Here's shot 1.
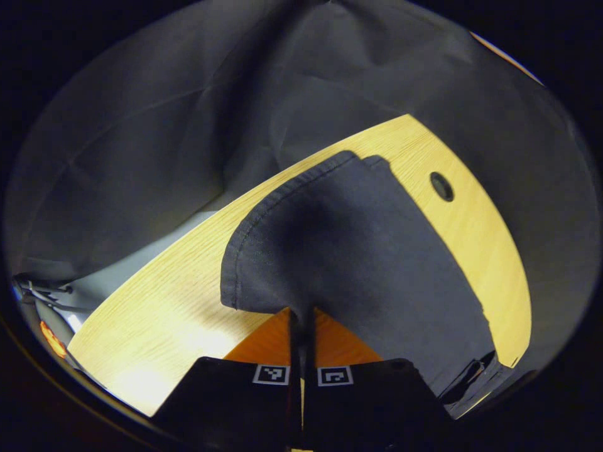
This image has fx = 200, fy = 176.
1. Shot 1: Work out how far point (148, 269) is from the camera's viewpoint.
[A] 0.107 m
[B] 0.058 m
A
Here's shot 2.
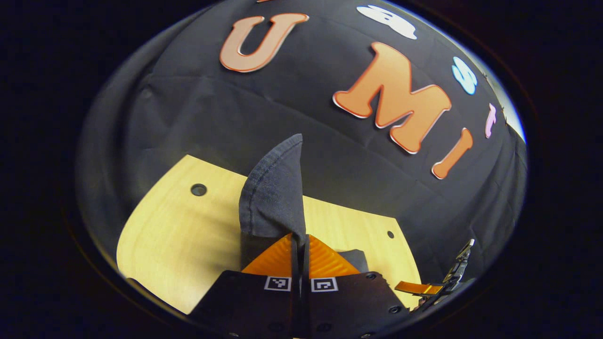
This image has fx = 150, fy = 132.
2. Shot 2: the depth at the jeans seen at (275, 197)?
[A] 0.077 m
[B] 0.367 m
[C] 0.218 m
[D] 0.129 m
D
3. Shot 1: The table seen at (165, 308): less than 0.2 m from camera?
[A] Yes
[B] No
A
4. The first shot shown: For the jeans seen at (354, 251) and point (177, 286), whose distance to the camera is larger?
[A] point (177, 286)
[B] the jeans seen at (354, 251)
B
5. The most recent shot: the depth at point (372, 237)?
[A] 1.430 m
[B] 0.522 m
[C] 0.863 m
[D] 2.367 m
B
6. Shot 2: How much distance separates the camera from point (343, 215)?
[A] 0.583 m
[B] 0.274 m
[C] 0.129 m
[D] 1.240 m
A
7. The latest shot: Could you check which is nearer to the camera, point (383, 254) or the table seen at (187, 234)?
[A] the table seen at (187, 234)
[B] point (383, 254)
A
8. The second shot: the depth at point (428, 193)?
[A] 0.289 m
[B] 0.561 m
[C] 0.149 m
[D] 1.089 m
B
